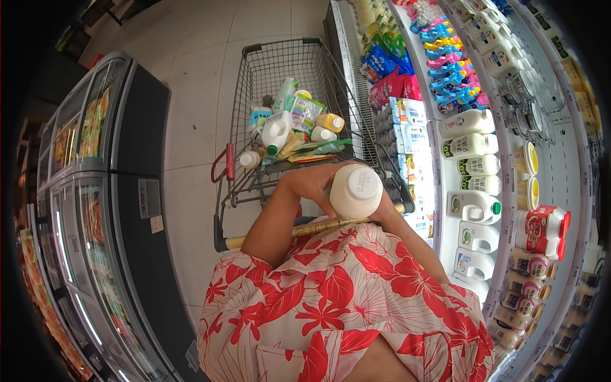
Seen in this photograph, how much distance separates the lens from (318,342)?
14.7 cm

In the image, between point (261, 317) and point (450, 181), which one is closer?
point (261, 317)

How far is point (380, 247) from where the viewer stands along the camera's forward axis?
345 millimetres

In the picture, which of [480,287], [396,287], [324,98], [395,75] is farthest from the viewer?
[324,98]

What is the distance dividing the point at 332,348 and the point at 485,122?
0.709 meters

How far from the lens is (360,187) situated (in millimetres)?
226

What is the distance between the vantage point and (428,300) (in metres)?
0.215

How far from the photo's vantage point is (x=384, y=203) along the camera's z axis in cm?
39.1

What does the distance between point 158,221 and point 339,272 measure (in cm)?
154.6

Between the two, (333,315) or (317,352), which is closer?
(317,352)

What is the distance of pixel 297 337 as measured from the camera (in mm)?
171

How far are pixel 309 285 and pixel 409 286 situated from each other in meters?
0.143

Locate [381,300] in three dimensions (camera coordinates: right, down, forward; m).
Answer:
(0.087, 0.126, 0.213)

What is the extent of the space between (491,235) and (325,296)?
26.64 inches

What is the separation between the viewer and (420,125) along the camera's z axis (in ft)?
2.361

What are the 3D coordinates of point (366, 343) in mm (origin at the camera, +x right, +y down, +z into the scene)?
(53, 141, 149)

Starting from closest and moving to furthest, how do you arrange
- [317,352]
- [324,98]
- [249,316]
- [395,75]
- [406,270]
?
1. [317,352]
2. [249,316]
3. [406,270]
4. [395,75]
5. [324,98]

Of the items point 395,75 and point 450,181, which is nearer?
point 450,181

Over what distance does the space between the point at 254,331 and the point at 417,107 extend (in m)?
0.967

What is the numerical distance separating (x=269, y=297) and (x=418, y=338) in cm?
18.2

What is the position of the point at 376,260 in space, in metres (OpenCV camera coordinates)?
(0.109, 0.102, 0.309)

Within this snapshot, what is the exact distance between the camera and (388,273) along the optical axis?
0.941 feet

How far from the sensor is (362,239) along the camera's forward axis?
13.87 inches
